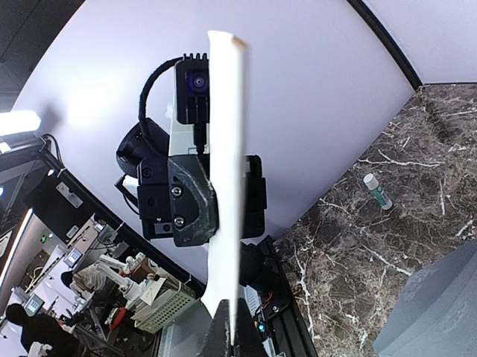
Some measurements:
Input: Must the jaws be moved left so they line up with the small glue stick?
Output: nope
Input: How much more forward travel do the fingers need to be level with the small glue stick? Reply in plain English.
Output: Roughly 0.34 metres.
